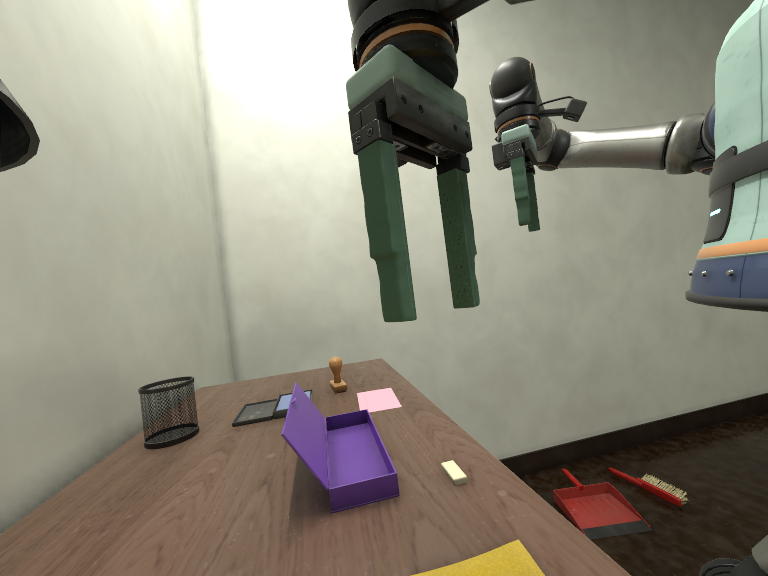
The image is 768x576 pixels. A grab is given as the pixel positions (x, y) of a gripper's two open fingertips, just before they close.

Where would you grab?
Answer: [[437, 479], [469, 471]]

